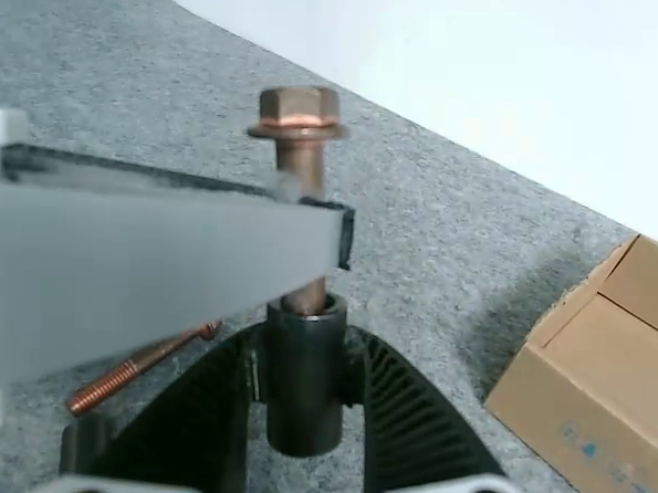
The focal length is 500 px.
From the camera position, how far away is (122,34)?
538mm

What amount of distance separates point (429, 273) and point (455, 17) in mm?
259

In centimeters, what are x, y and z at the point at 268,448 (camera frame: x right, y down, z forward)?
(-2.5, 8.4, 20.9)

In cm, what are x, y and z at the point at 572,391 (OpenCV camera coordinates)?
(10.1, 6.0, 20.6)

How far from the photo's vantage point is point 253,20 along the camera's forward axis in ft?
1.911

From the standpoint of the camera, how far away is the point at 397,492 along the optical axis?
0.076 meters

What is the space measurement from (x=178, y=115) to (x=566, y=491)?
378 millimetres

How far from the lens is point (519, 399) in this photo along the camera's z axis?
228 mm

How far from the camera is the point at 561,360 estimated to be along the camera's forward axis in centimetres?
28.3

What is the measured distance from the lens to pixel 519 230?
1.266 ft

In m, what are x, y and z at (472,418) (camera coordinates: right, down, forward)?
(0.069, 0.083, 0.241)

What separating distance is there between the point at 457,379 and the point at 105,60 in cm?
43.5

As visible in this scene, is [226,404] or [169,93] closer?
[226,404]

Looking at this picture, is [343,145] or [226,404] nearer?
[226,404]

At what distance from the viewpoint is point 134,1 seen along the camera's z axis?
0.630 m

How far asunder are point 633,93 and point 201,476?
433mm

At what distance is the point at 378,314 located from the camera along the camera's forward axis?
0.928 ft

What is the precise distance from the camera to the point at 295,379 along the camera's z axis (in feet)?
0.365

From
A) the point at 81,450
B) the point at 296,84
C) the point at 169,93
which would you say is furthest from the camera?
the point at 296,84

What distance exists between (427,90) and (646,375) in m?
0.316

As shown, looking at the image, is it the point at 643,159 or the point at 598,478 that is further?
the point at 643,159

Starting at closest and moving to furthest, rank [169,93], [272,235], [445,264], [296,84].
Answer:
[272,235]
[445,264]
[169,93]
[296,84]

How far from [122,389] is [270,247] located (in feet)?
0.548
